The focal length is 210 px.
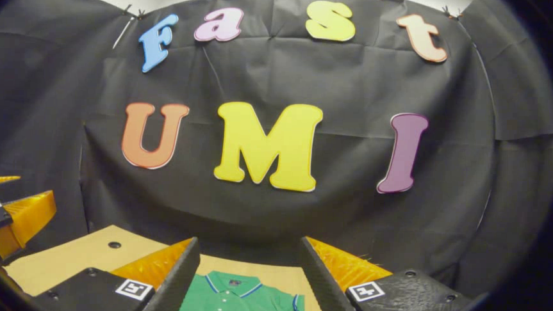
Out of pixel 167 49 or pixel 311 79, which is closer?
pixel 311 79

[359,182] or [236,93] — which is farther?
[236,93]

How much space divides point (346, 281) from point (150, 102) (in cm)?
92.7

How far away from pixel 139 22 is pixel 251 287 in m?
1.65

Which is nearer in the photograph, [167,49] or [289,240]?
[289,240]

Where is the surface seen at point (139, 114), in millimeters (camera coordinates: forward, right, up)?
(716, -577, 196)

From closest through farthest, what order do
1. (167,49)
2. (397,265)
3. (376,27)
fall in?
(397,265)
(376,27)
(167,49)

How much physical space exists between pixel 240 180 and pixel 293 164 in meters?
0.19

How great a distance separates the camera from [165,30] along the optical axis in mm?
770

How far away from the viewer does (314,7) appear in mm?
696

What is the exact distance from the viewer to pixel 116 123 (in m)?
0.71

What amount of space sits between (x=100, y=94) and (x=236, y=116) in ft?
2.47

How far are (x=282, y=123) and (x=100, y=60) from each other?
103.0 cm

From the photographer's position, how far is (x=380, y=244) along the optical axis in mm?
657

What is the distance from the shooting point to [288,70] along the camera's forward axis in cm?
69.7

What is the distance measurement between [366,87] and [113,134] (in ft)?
3.53

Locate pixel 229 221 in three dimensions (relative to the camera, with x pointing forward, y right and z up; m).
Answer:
(0.693, -0.163, -0.270)

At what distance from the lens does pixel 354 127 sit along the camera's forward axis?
0.66 m

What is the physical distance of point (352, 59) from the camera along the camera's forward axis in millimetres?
679

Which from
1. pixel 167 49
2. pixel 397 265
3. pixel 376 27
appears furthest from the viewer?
pixel 167 49

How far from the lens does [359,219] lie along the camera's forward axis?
66.6 centimetres

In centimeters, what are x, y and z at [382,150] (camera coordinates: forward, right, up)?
(63.3, 36.3, 1.9)

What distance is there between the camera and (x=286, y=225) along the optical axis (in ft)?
2.24
